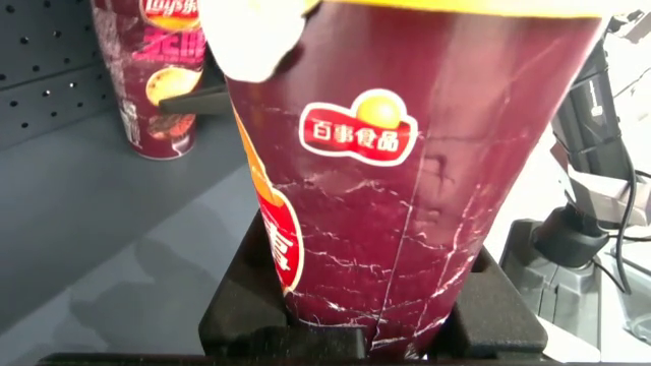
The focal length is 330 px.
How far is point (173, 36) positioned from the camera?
24.4cm

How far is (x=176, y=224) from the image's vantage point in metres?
0.303

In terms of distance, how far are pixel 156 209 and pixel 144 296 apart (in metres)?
0.083

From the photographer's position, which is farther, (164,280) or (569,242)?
(569,242)

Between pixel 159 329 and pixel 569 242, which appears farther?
pixel 569 242

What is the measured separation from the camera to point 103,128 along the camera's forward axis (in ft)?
1.137

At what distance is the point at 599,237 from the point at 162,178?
54.9 centimetres

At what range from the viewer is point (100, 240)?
273 mm

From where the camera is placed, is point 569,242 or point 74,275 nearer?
point 74,275

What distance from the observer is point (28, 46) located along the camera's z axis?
271 millimetres

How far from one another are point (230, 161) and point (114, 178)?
0.369 ft

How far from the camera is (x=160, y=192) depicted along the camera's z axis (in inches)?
12.54

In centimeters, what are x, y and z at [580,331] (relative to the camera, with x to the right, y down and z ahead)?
(32.8, 18.9, 42.7)

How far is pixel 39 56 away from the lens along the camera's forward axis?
28.1cm

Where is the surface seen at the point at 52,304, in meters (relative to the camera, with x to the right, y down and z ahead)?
(-0.194, 0.084, 0.234)

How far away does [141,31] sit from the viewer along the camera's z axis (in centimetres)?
23.6

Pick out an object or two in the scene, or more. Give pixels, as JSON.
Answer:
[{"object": "held can", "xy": [408, 174]}]

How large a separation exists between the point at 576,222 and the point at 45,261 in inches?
23.33
